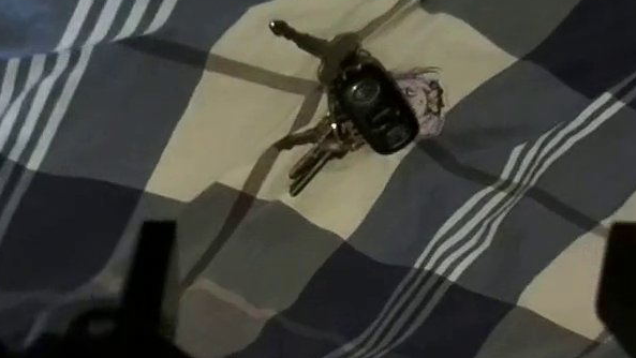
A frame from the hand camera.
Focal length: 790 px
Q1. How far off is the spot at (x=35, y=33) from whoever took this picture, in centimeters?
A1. 32.8 centimeters.

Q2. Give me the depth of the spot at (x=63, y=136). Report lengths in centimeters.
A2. 37.7 centimeters, roughly.

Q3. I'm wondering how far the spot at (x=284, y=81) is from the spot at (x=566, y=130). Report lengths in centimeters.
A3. I get 16.4 centimeters.

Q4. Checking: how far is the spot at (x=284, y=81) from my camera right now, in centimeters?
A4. 42.5 centimeters, roughly.

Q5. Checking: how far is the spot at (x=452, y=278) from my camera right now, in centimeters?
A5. The camera is 52.6 centimeters from the spot at (x=452, y=278).

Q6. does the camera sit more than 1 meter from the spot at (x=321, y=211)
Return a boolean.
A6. False

